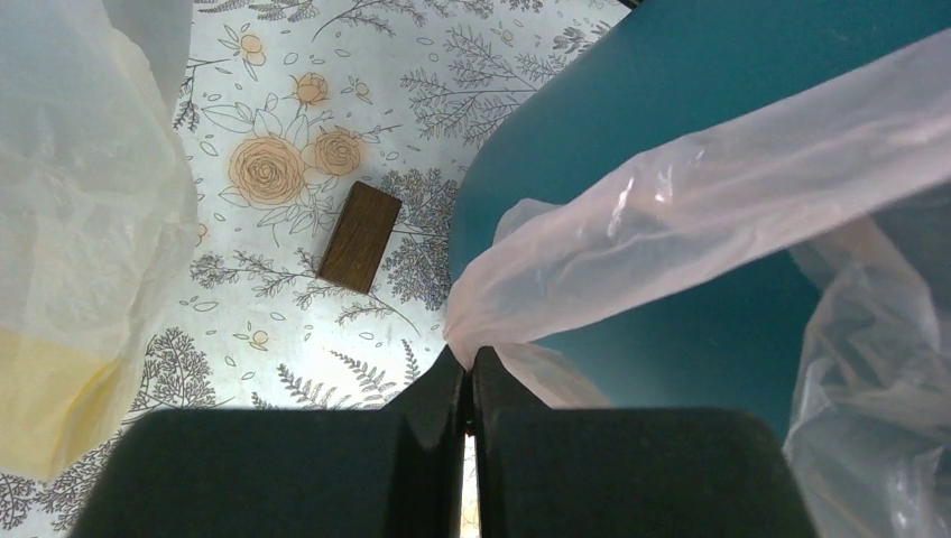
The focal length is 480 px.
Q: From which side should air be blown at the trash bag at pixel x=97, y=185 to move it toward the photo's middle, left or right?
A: left
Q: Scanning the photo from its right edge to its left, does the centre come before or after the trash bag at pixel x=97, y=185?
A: before
